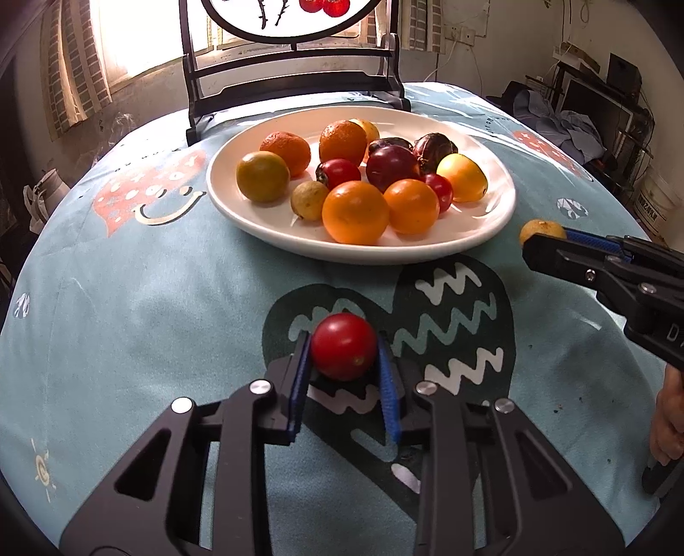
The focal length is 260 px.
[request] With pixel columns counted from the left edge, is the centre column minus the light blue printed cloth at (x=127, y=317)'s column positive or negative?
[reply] positive
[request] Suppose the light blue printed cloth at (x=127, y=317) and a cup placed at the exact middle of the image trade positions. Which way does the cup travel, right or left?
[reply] left
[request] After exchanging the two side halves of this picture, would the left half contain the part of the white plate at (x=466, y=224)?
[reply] yes
